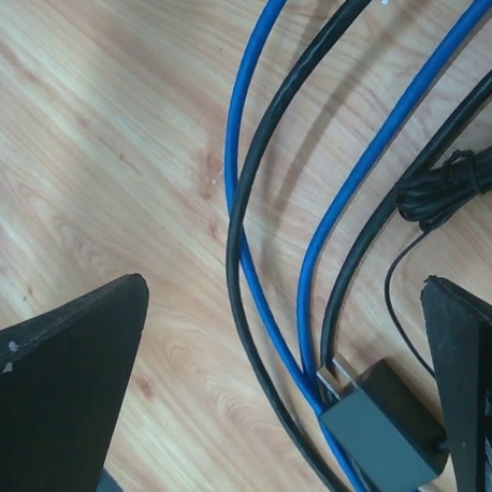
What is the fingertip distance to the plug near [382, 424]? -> 91mm
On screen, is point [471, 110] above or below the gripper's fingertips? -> above
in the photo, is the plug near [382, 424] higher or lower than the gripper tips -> lower
